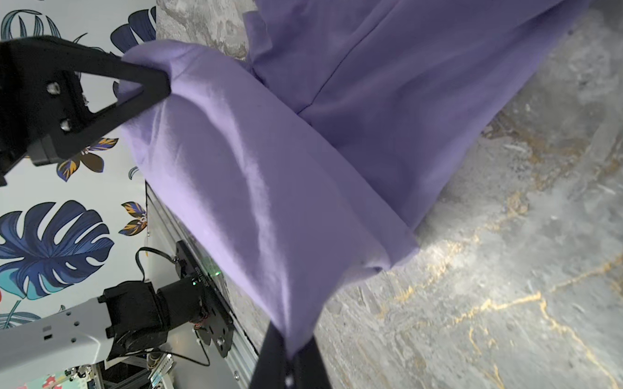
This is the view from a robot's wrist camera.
1. What distance separates the surface at (341, 291) from the camera?
28.9 centimetres
2. is the surface at (298, 73) more distant from the lens than the surface at (474, 32)
Yes
3. Is the surface at (420, 82) in front of the surface at (76, 348), as seen from the camera?
Yes
4. Checking: how far is the surface at (420, 82) from the surface at (392, 7)?
4.6 centimetres
5. Tell me the distance between the camera and the surface at (392, 7).
17.9 centimetres
